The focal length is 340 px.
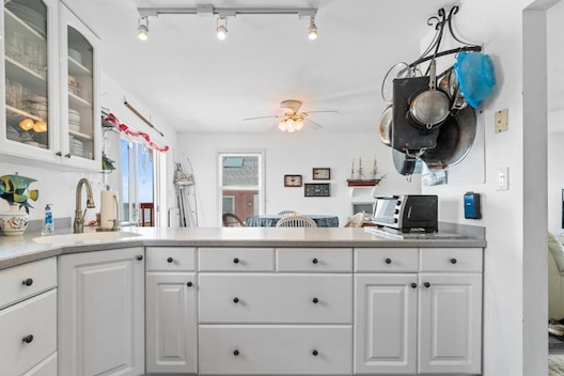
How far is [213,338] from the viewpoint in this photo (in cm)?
191

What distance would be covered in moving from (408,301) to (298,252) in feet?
2.25

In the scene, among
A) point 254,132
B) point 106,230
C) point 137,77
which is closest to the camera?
point 106,230

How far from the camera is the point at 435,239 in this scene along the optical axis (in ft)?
6.49

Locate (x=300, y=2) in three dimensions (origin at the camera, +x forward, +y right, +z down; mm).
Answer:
(2174, 113, -1153)

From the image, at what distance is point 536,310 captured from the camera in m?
1.69

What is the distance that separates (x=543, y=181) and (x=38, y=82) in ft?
8.78

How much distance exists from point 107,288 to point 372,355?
151 centimetres

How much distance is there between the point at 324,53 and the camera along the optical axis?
2978mm

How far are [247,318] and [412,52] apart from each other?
2.52 meters

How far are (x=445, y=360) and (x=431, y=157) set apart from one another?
124cm

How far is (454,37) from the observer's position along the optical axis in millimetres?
2259

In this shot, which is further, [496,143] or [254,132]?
[254,132]

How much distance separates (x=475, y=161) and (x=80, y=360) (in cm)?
240

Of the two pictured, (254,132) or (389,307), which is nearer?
(389,307)

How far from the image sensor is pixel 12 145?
5.22 ft

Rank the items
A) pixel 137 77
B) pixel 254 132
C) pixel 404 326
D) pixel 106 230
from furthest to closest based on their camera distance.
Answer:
1. pixel 254 132
2. pixel 137 77
3. pixel 106 230
4. pixel 404 326

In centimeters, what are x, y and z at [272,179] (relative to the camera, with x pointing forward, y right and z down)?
(654, -18, -15)

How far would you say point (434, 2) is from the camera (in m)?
2.21

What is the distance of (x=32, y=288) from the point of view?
4.55ft

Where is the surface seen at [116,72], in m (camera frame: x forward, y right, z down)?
(3.32, -1.62, -1.13)

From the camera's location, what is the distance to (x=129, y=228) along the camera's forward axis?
2603 mm

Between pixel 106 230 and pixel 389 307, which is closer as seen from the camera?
pixel 389 307
